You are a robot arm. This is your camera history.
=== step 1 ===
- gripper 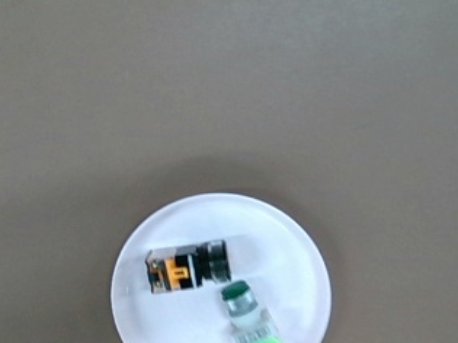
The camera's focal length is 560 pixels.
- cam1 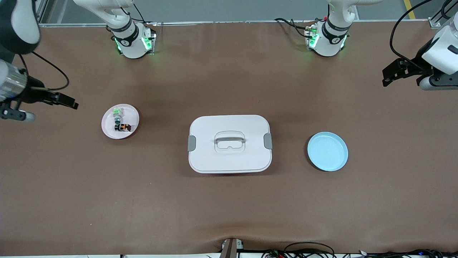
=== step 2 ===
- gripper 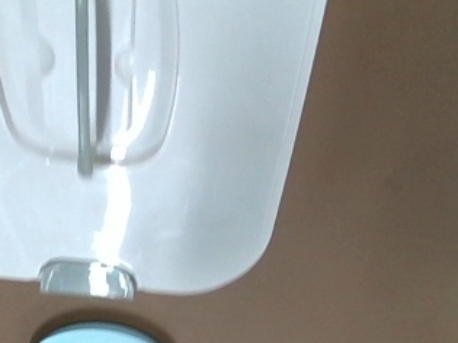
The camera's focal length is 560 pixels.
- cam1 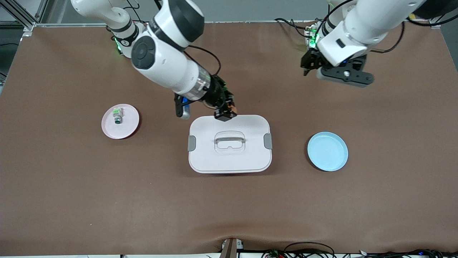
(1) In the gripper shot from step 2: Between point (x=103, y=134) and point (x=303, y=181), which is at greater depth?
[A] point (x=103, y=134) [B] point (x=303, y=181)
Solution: B
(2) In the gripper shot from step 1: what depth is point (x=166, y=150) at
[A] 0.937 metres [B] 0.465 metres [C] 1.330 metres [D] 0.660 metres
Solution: B
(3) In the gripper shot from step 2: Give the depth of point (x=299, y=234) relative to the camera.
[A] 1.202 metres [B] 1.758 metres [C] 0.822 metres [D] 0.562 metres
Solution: D
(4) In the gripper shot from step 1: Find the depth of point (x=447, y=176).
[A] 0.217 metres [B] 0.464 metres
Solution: B
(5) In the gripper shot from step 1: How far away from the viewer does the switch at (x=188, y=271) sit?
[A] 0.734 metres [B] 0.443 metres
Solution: B
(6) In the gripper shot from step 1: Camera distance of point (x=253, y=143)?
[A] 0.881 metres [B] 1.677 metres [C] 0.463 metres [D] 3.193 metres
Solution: C
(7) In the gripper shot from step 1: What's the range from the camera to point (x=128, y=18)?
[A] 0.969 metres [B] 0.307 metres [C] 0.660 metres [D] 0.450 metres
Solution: D
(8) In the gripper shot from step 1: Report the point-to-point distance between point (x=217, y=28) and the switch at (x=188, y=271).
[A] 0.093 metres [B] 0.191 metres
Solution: B
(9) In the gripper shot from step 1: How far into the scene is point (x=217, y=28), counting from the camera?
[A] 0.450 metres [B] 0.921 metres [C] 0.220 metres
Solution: A
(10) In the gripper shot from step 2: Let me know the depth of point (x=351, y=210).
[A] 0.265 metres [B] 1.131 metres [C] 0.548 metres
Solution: C
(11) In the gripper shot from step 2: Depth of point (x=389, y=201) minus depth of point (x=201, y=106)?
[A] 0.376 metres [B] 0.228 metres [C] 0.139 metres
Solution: B
